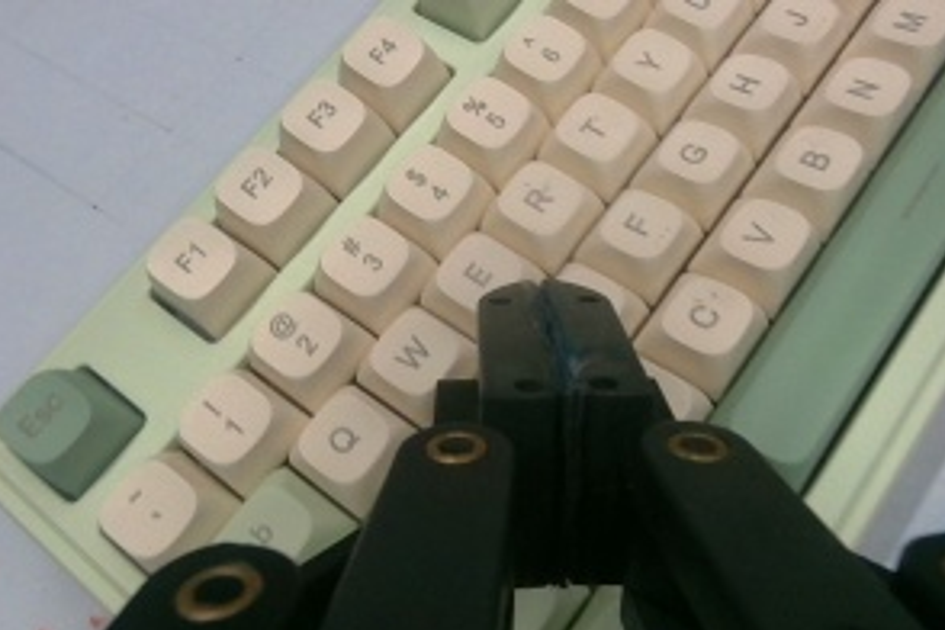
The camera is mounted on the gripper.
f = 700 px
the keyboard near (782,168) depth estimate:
13 centimeters.
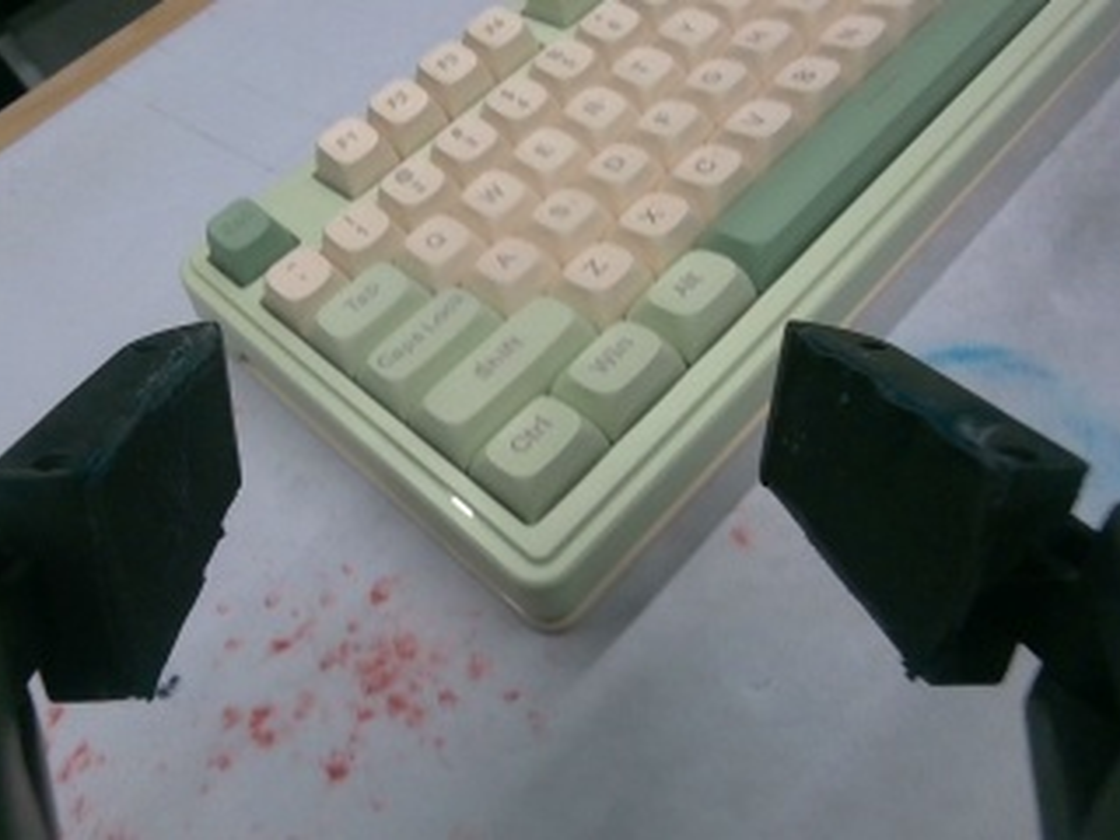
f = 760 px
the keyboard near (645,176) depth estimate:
18 centimeters.
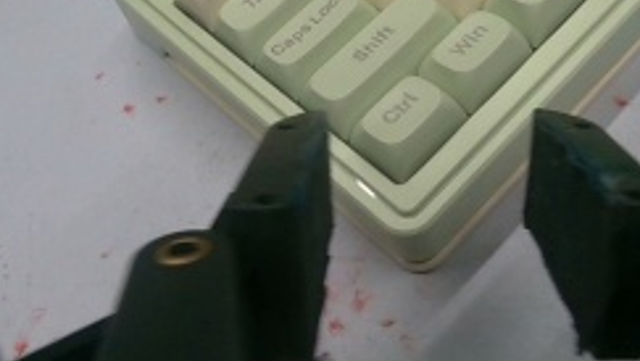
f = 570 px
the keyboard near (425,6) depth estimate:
14 centimeters.
